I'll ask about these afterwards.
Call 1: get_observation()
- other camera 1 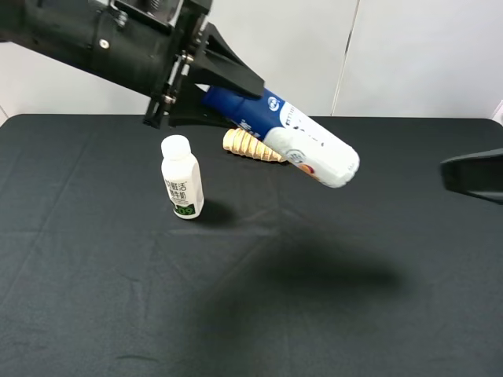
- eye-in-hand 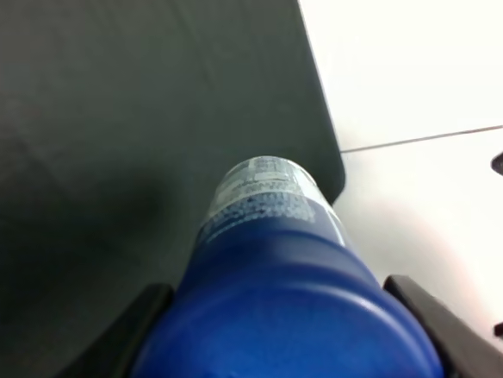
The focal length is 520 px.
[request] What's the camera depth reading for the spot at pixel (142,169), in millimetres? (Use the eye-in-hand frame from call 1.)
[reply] 351 mm
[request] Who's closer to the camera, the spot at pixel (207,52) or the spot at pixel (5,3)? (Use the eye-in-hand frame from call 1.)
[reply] the spot at pixel (5,3)
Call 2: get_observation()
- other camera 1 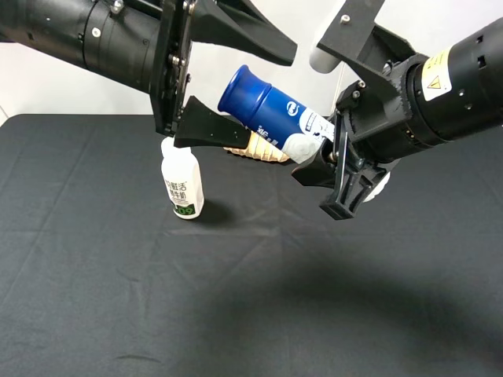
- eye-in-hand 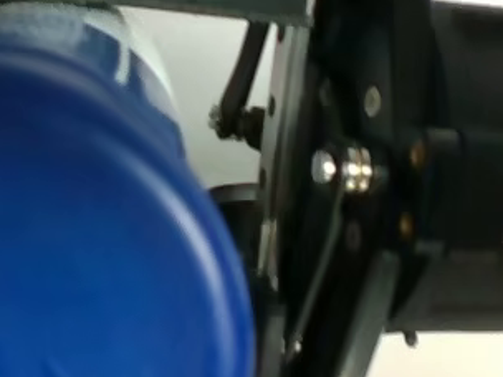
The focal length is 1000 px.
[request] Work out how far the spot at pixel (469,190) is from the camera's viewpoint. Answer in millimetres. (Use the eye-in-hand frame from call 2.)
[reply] 188 mm
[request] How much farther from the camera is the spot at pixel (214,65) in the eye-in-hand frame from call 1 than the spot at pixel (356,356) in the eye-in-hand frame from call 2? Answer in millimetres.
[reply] 217 mm
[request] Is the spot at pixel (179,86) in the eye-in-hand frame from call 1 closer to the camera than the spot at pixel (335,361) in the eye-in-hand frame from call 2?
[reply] no
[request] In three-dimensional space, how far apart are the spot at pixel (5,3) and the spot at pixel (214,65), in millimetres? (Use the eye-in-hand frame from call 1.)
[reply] 173 mm
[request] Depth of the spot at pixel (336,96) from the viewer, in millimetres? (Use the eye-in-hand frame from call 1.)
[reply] 690 mm
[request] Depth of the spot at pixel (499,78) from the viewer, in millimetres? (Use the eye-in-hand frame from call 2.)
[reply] 204 mm
